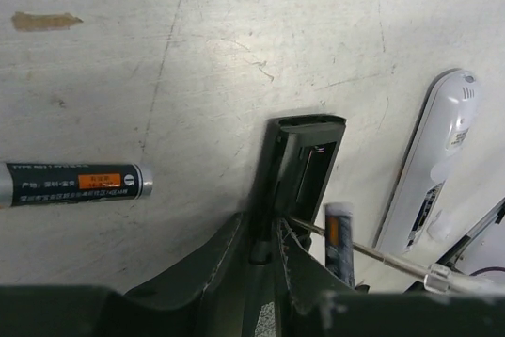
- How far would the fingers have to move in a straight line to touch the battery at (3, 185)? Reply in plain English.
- From the end effector fingertips to the battery at (3, 185) it is 91 mm.
